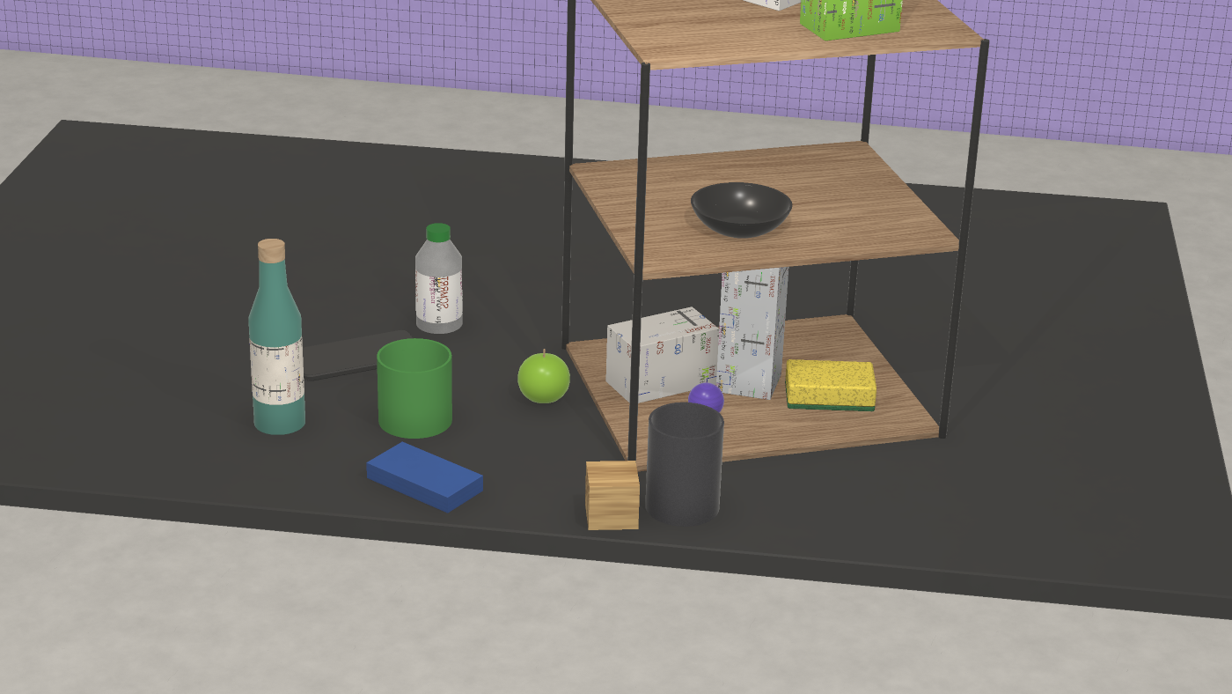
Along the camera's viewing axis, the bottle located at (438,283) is 9 feet out.
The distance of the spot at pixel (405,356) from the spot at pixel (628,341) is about 1 foot.
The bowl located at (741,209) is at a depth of 9 feet.
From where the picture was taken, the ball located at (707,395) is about 9 feet away.
